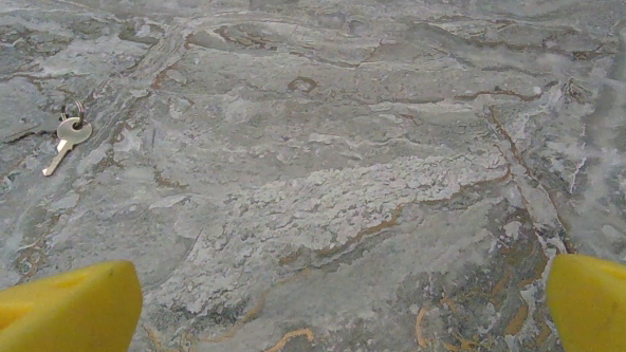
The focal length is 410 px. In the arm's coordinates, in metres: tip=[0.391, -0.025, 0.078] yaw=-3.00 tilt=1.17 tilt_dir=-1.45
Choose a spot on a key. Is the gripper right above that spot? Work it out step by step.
Key: at (66, 137)
Where the gripper would land: (341, 347)
Error right in the picture ≈ -0.128 m
Error up in the picture ≈ 0.089 m
Picture right, in the arm's axes = (cos(yaw), sin(yaw)) = (cos(-3.00), sin(-3.00)) = (-0.990, -0.141)
Picture up, in the arm's axes = (-sin(yaw), cos(yaw)) = (0.141, -0.990)
Move = error right · picture right + error up · picture up = -0.128 · (-0.990, -0.141) + 0.089 · (0.141, -0.990) = (0.139, -0.070) m
Goal = tip + move = (0.391, -0.025) + (0.139, -0.070) = (0.530, -0.095) m
Length of the move = √(0.139² + (-0.070)²) = 0.156 m
Lined up (within 0.02 m)? 0.156 ≥ 0.02, so no
